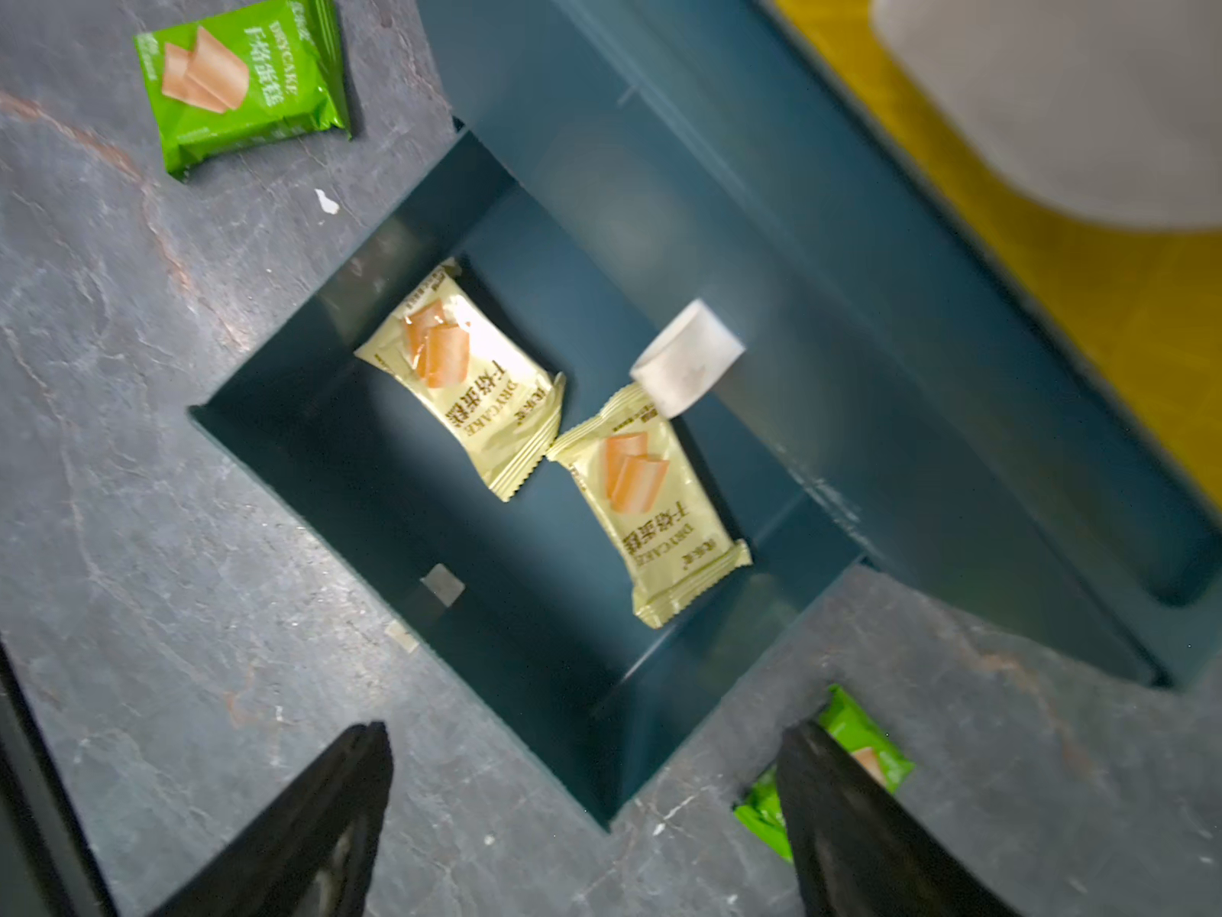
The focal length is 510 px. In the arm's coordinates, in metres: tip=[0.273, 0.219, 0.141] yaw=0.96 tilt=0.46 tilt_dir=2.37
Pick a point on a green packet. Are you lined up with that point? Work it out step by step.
Green packet: pixel (244, 74)
Where the gripper would land: (564, 573)
Error right in the image ≈ -0.128 m
Error up in the image ≈ 0.190 m
Image right, in the arm's axes = (cos(yaw), sin(yaw)) = (cos(0.96), sin(0.96)) = (0.574, 0.819)
Image up, in the arm's axes = (-sin(yaw), cos(yaw)) = (-0.819, 0.574)
Move = error right × image right + error up × image up = -0.128 × (0.574, 0.819) + 0.190 × (-0.819, 0.574) = (-0.229, 0.004) m
Target = tip + move = (0.273, 0.219) + (-0.229, 0.004) = (0.044, 0.223) m
Distance to move = √((-0.229)² + 0.004²) = 0.229 m
Lined up (within 0.02 m)? 0.229 ≥ 0.02, so no
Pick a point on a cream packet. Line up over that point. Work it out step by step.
Cream packet: pixel (438, 345)
Where the gripper would land: (564, 573)
Error right in the image ≈ -0.051 m
Error up in the image ≈ 0.091 m
Image right, in the arm's axes = (cos(yaw), sin(yaw)) = (cos(0.96), sin(0.96)) = (0.574, 0.819)
Image up, in the arm's axes = (-sin(yaw), cos(yaw)) = (-0.819, 0.574)
Move = error right × image right + error up × image up = -0.051 × (0.574, 0.819) + 0.091 × (-0.819, 0.574) = (-0.104, 0.010) m
Target = tip + move = (0.273, 0.219) + (-0.104, 0.010) = (0.169, 0.229) m
Distance to move = √((-0.104)² + 0.010²) = 0.104 m
Lined up to begin with (within 0.02 m)? 0.104 ≥ 0.02, so no
